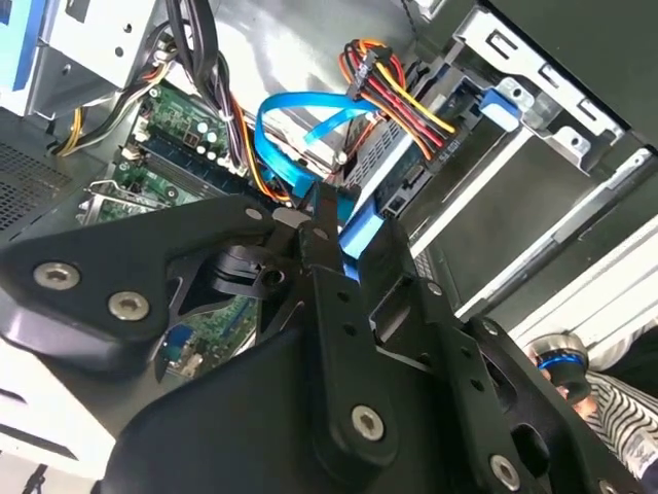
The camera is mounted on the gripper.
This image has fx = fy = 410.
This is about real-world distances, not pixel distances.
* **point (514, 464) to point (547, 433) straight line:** 28 mm.
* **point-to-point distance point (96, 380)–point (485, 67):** 181 mm.
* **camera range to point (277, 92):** 323 mm.
